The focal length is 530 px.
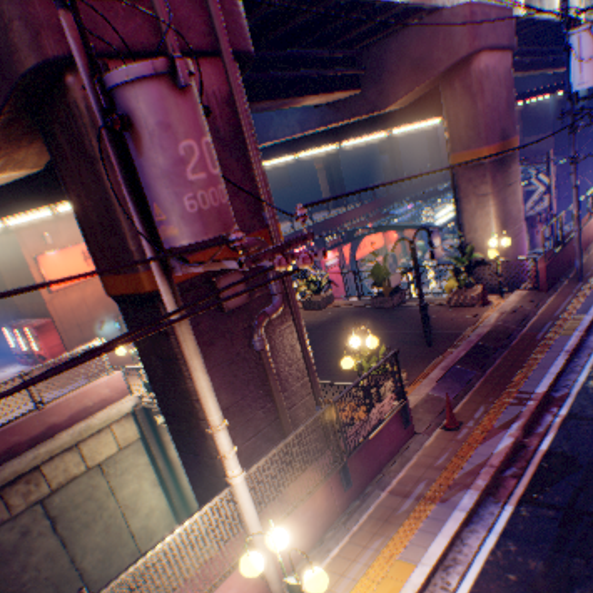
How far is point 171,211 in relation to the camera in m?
5.58

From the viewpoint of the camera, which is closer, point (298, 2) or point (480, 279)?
point (298, 2)

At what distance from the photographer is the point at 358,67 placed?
20.0 meters

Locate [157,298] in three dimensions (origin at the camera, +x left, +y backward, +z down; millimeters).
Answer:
(2145, -8732, 98)

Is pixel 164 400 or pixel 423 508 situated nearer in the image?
pixel 423 508

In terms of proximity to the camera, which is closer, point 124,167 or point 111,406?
point 124,167

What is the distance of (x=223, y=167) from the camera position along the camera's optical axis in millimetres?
9642

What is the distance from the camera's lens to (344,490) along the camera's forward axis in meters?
9.34

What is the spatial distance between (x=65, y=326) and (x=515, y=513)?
21.9 metres

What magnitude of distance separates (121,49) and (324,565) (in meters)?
8.27

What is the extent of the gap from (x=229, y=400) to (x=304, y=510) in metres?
2.36

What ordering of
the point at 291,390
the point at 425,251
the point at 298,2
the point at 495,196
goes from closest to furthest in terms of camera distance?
the point at 291,390
the point at 298,2
the point at 495,196
the point at 425,251

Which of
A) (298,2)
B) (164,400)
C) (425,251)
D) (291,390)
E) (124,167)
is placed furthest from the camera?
(425,251)

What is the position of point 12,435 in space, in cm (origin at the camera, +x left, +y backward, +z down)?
(805, -1558, 407)

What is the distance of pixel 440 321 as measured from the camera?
17.8 meters

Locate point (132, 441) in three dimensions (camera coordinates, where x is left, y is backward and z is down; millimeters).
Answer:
(5483, -18049, 5008)

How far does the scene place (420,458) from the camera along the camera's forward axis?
10521 mm

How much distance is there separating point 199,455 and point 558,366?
29.7 ft

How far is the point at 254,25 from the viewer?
14913 mm

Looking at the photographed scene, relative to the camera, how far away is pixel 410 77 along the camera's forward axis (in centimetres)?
1890

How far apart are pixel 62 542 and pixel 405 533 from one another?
12344 mm

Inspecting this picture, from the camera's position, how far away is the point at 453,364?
46.0 ft

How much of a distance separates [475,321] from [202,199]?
13301 millimetres
